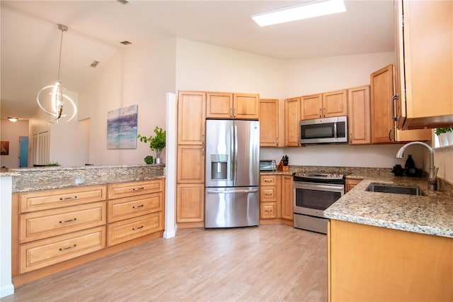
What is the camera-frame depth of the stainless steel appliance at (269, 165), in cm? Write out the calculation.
Edge pixels: (259, 165), (276, 165)
Real size across the line of sight ≈ 31.1 cm
Size in pixels = 276 - 259 = 17 px
Focal length ≈ 230 px
Distance from the camera = focal length · real size / size in pixels = 230 · 31.1 / 17 = 420.8 cm
